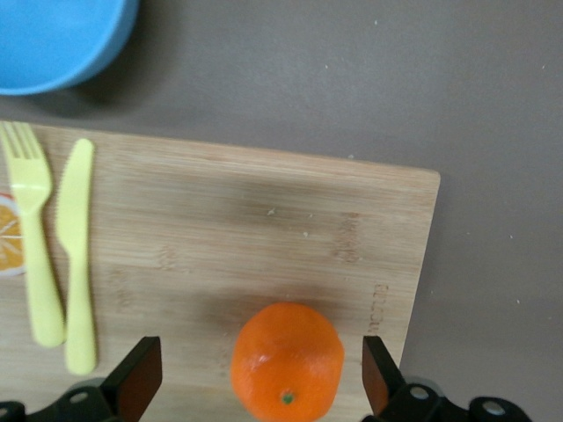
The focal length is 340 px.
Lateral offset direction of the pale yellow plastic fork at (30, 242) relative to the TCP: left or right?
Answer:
left
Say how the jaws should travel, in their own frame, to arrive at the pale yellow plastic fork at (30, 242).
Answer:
left: 6.3 in, up: 1.5 in, forward: 2.6 in
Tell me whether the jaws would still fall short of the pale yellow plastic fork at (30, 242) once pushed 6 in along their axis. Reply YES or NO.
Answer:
NO
